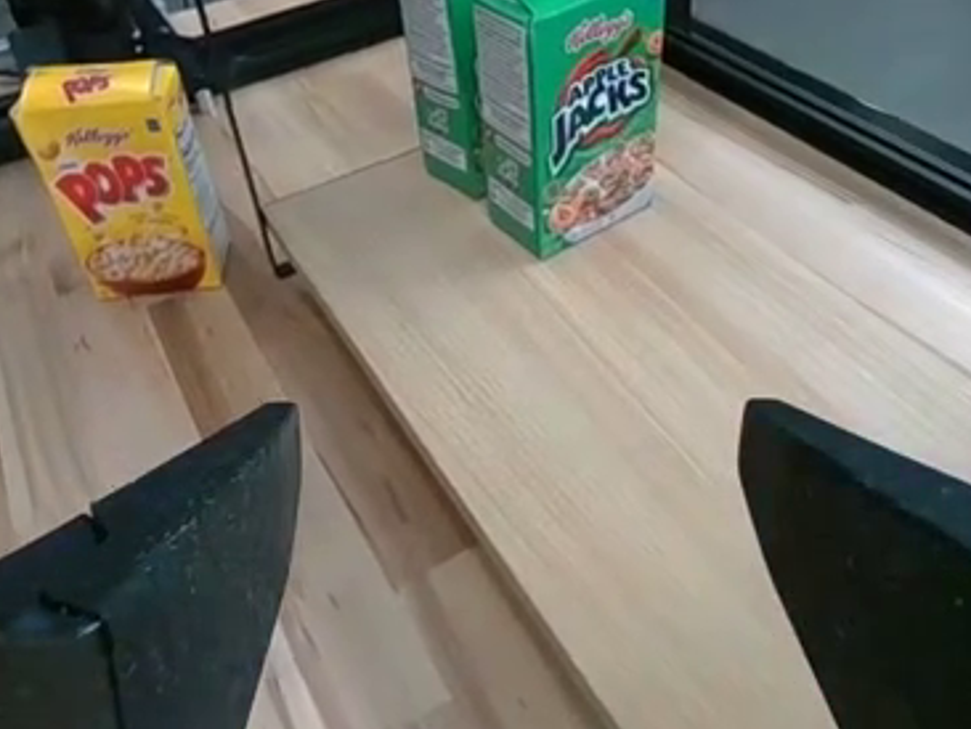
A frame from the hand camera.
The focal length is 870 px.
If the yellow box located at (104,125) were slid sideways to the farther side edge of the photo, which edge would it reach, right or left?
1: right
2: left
1

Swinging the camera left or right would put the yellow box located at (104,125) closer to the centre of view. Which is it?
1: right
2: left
2

